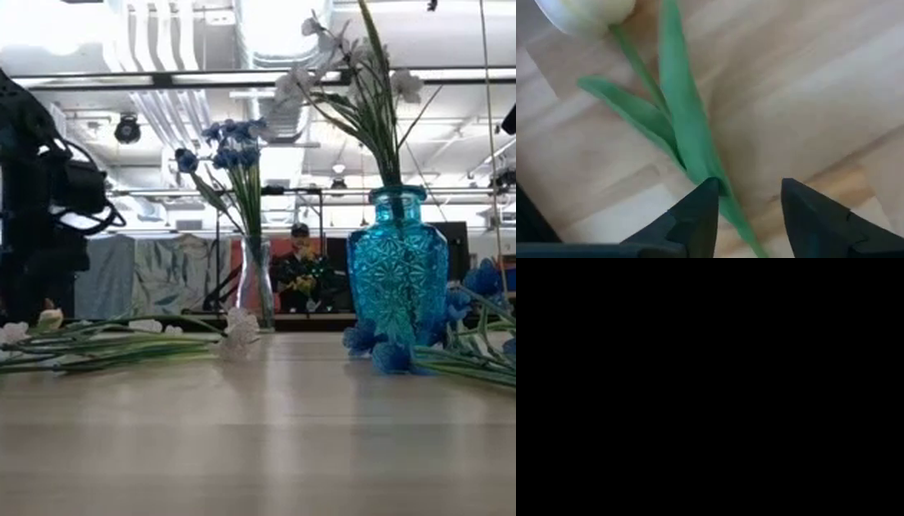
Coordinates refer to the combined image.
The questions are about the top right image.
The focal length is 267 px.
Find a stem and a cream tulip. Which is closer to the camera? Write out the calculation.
Stem: pixel (733, 214), depth ≈ 12.5 cm
Cream tulip: pixel (586, 10), depth ≈ 8.9 cm
Depths: 8.9 < 12.5
Answer: cream tulip
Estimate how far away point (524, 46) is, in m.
0.118
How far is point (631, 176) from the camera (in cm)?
12.8
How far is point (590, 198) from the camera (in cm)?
13.2
